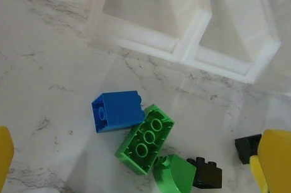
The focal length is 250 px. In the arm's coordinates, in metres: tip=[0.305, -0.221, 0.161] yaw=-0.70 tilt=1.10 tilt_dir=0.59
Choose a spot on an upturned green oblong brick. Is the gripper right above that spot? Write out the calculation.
Upturned green oblong brick: pixel (146, 139)
Where the gripper would land: (52, 171)
Offset right in the picture ≈ 0.087 m
Offset up in the picture ≈ 0.035 m
Picture right, in the arm's axes = (cos(yaw), sin(yaw)) = (cos(-0.70), sin(-0.70)) = (0.765, -0.644)
Picture up, in the arm's axes = (-sin(yaw), cos(yaw)) = (0.644, 0.765)
Move = offset right * picture right + offset up * picture up = 0.087 * (0.765, -0.644) + 0.035 * (0.644, 0.765) = (0.089, -0.029) m
Target = tip + move = (0.305, -0.221) + (0.089, -0.029) = (0.394, -0.250) m
Length of the move = sqrt(0.089^2 + (-0.029)^2) = 0.094 m
Lined up (within 0.02 m)? 0.094 >= 0.02, so no
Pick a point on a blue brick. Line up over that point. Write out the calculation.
Blue brick: pixel (116, 110)
Where the gripper would land: (52, 171)
Offset right in the picture ≈ 0.044 m
Offset up in the picture ≈ 0.052 m
Picture right, in the arm's axes = (cos(yaw), sin(yaw)) = (cos(-0.70), sin(-0.70)) = (0.765, -0.644)
Picture up, in the arm's axes = (-sin(yaw), cos(yaw)) = (0.644, 0.765)
Move = offset right * picture right + offset up * picture up = 0.044 * (0.765, -0.644) + 0.052 * (0.644, 0.765) = (0.067, 0.011) m
Target = tip + move = (0.305, -0.221) + (0.067, 0.011) = (0.372, -0.210) m
Length of the move = sqrt(0.067^2 + 0.011^2) = 0.068 m
Lined up before moving (within 0.02 m)? 0.068 >= 0.02, so no
